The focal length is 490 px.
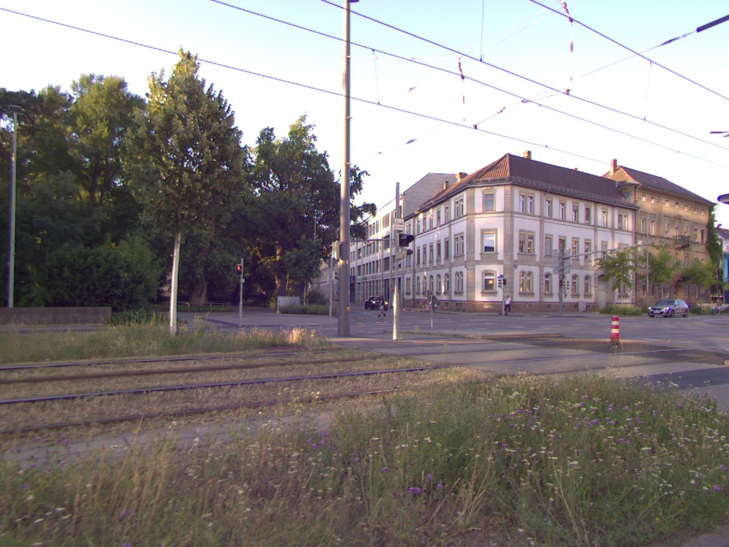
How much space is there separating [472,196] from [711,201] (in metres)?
47.1

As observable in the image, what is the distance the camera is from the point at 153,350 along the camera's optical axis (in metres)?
10.2

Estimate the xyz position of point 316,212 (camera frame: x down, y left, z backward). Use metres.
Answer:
(-6.34, 5.23, -52.64)

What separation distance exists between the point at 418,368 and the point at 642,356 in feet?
19.2

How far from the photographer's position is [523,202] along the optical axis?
5027 cm

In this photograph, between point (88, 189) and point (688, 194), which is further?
point (688, 194)

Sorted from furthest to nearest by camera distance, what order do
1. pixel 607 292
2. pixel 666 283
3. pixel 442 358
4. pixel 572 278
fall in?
pixel 666 283 → pixel 607 292 → pixel 572 278 → pixel 442 358

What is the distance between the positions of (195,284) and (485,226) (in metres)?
28.1

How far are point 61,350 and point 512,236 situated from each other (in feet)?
147

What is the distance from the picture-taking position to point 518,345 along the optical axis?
1346cm

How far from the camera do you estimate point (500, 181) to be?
48.7m

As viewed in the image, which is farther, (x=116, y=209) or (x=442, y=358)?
(x=116, y=209)

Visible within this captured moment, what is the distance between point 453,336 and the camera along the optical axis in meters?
15.1

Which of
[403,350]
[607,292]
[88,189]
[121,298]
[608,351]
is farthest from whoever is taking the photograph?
[607,292]

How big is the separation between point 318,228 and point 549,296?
25.0 metres

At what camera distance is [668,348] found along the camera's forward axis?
13.4 m

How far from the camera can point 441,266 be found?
187ft

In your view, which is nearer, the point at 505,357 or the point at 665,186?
the point at 505,357

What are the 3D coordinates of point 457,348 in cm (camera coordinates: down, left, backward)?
(176, -224, -1226)

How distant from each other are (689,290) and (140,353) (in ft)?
261

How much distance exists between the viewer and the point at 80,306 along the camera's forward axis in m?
21.0

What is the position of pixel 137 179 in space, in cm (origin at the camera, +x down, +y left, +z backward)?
(-239, 603, -1267)

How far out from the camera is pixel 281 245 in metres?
54.2
